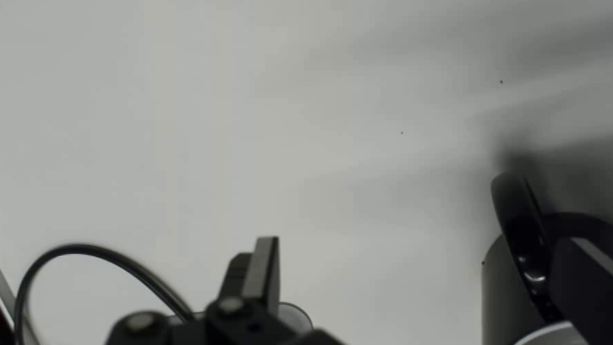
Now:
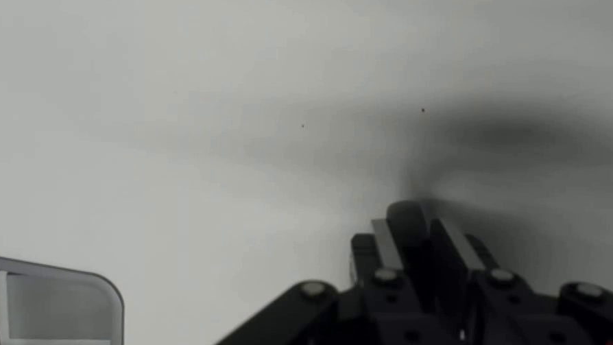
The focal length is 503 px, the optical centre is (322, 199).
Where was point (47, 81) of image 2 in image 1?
[195, 171]
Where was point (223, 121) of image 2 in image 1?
[335, 153]
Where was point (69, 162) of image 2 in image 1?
[232, 225]
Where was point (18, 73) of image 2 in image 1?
[173, 173]
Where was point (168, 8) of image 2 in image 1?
[262, 82]
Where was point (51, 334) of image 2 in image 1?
out of view
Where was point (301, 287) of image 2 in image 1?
on the gripper
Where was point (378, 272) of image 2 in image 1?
on the gripper
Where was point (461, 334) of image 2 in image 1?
on the gripper
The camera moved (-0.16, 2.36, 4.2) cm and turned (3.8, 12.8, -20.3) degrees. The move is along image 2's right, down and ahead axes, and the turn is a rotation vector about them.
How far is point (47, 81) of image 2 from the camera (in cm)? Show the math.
In image 1: (195, 171)
Lens distortion: small
Without the rotation = (195, 171) rotated by (-3.8, -12.8, 20.3) degrees = (83, 136)
Parallax in y = 136 - 81 = 55 px
Pixels from centre = 136 - 199 = -63 px
Depth = (focal length × move down - pixels from centre × move ahead) / parallax = (503 × 2.36 - (-63) × 4.2) / 55 = (1187.08 - (-264.6)) / 55 = 1451.68 / 55 = 26.4 cm
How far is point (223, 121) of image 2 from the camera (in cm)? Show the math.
In image 1: (335, 153)
Lens distortion: small
Without the rotation = (335, 153) rotated by (-3.8, -12.8, 20.3) degrees = (233, 173)
Parallax in y = 173 - 121 = 52 px
Pixels from centre = 173 - 199 = -26 px
Depth = (focal length × move down - pixels from centre × move ahead) / parallax = (503 × 2.36 - (-26) × 4.2) / 52 = (1187.08 - (-109.2)) / 52 = 1296.28 / 52 = 24.9 cm
